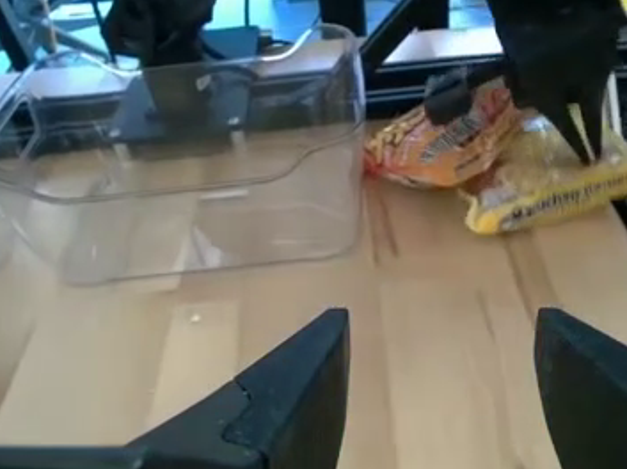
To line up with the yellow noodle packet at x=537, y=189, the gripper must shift right.
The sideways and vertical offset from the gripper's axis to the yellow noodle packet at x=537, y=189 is 10cm right and 6cm down.
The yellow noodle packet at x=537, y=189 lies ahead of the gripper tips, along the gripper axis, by 31cm.
